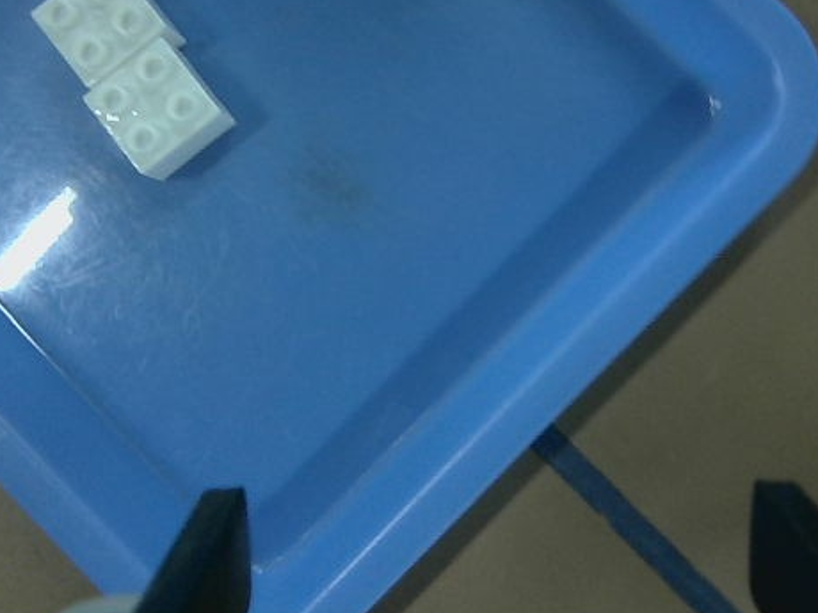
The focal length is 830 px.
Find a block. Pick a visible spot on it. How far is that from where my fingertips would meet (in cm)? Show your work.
Where the fingertips would meet: at (494, 503), depth ≈ 16.0 cm
Block: at (159, 112), depth ≈ 26.2 cm
Ahead = object depth - fingertip depth = 26.2 - 16.0 = 10.2 cm
Right of the fingertips ≈ -9.9 cm
Down from the fingertips ≈ -8.7 cm
Total distance = √(ahead² + right² + down²) = √(10.2² + (-9.9)² + (-8.7)²) = 16.7 cm
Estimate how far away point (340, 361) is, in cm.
27.4
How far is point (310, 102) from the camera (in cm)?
28.1
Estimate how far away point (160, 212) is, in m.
0.280
